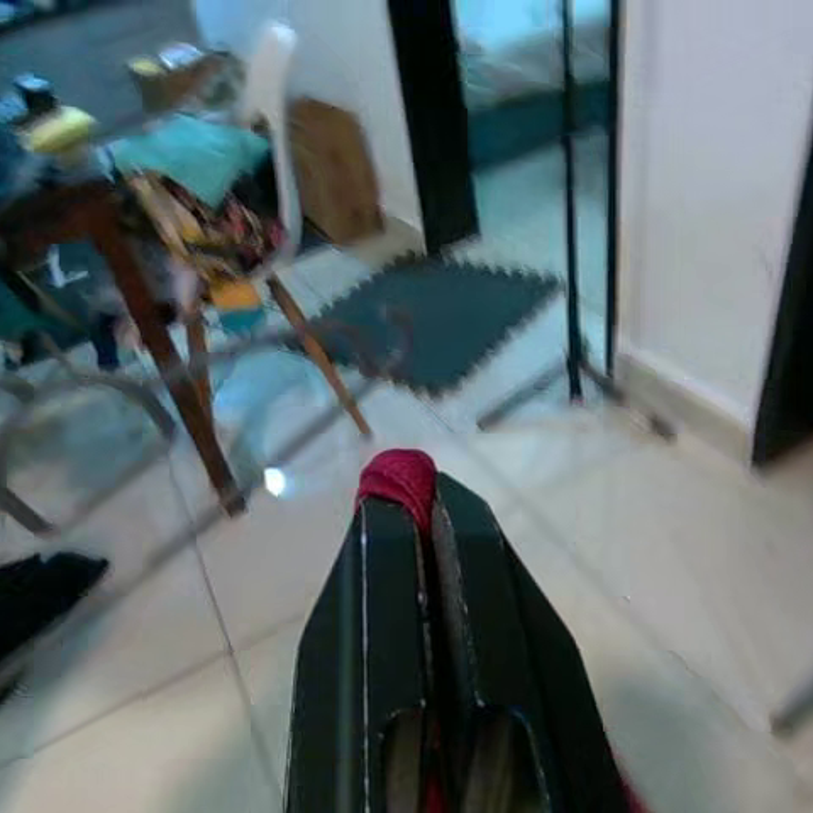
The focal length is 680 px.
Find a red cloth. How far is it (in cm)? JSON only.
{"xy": [402, 475], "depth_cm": 9.8}
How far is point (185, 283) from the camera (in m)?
1.078
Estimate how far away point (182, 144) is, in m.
1.030
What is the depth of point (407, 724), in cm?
6.6
